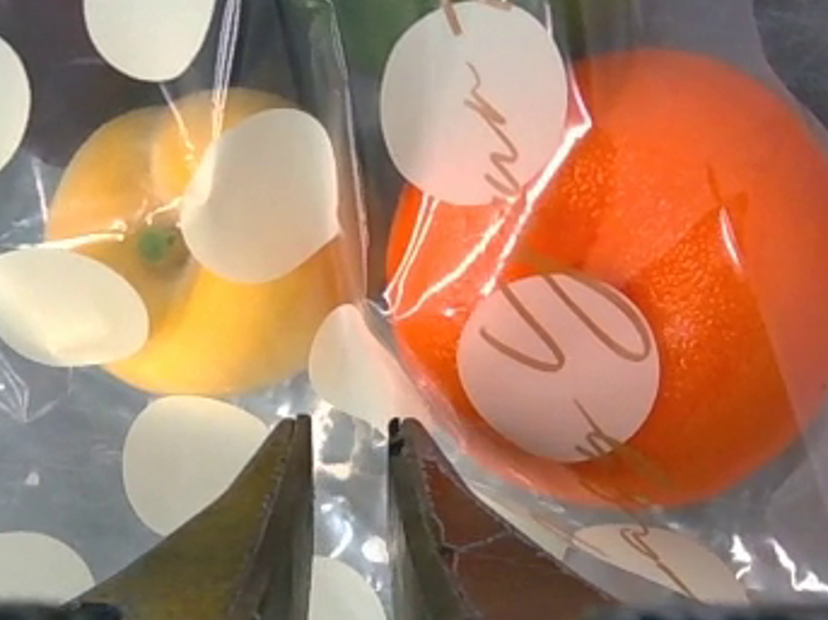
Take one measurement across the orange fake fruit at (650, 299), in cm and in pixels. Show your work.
Physical span: about 5.5 cm
Endpoints: (555, 169), (769, 461)
Span in the image = sqrt((769 - 555)^2 + (461 - 169)^2) = 362 px
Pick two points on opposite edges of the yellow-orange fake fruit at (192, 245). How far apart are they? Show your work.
Physical span: about 5.1 cm
Endpoints: (146, 109), (243, 392)
Span in the image = sqrt((243 - 146)^2 + (392 - 109)^2) = 299 px
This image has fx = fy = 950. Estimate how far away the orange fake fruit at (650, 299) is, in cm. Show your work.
Distance = focal length * physical span / span in the image = 950 * 5.5 / 362 = 14.4 cm
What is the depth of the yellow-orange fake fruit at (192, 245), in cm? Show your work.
Distance = focal length * physical span / span in the image = 950 * 5.1 / 299 = 16.2 cm
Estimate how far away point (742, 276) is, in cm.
13.0
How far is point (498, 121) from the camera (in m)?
0.136
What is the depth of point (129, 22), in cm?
14.6
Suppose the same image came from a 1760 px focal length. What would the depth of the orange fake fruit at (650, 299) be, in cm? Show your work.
Distance = focal length * physical span / span in the image = 1760 * 5.5 / 362 = 26.7 cm
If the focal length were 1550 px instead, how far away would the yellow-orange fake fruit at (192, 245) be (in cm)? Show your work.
Distance = focal length * physical span / span in the image = 1550 * 5.1 / 299 = 26.4 cm
